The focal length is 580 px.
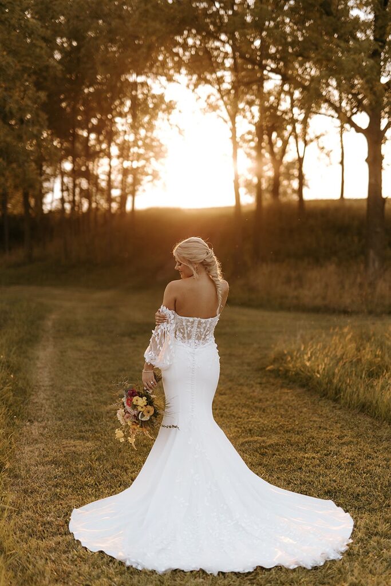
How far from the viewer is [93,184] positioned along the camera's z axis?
147 ft

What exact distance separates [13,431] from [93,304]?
15.7 m

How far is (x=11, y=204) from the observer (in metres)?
50.6

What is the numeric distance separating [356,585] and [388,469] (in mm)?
2838

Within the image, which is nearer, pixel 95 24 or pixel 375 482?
pixel 375 482

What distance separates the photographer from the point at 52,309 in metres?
21.5

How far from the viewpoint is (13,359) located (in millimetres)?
12023

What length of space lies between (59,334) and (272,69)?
46.7 feet

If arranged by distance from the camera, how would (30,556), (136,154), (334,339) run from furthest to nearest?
(136,154) > (334,339) > (30,556)

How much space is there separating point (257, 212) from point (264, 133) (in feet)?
13.5

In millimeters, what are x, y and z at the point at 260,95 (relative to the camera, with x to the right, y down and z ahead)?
(2798, -8479, 24672)

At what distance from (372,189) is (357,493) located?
18708 mm

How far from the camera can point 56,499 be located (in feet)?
20.1

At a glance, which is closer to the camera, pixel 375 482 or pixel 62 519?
pixel 62 519

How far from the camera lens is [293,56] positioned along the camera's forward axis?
2153 centimetres

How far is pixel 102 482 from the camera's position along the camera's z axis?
6.56 m

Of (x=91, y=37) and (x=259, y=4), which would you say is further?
(x=91, y=37)

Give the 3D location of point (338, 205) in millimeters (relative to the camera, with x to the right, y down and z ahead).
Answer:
(8971, -5530, 36219)

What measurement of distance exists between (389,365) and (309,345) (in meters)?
2.28

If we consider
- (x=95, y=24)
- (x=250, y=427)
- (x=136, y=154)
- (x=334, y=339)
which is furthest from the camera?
(x=136, y=154)

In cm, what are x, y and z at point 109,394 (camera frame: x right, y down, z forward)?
(-161, 188, 1070)

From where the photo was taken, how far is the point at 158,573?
4.54 m

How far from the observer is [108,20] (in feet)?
81.8
